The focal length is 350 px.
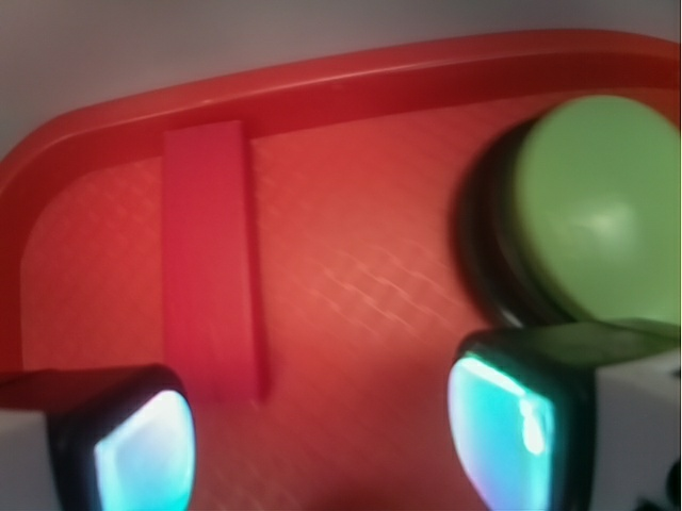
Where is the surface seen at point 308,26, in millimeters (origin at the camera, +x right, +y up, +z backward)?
(-5, 76, -111)

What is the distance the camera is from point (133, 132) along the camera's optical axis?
0.400 feet

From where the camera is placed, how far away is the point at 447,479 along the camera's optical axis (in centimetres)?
10.3

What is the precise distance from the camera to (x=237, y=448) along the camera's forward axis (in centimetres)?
10.7

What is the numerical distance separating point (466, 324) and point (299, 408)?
0.193ft

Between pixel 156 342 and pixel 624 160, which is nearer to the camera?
pixel 624 160

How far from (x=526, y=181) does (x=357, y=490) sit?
0.333ft

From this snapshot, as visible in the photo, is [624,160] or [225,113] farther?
[225,113]

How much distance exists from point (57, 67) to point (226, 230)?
80 mm

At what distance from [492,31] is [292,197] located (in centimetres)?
9.2

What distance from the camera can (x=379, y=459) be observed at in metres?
0.10

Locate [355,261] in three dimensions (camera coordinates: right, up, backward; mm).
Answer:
(10, 0, -117)

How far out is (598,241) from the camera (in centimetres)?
8.6

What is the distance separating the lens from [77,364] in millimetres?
115

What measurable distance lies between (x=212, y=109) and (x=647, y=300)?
0.465 feet

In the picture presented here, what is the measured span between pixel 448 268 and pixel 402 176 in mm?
36

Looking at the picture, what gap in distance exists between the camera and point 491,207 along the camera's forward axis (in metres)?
0.10

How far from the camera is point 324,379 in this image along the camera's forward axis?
11.0cm

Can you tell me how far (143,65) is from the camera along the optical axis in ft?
0.37

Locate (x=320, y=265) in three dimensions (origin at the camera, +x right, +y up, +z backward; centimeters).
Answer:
(-0.1, -0.2, -11.7)

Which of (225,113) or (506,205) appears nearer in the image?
(506,205)
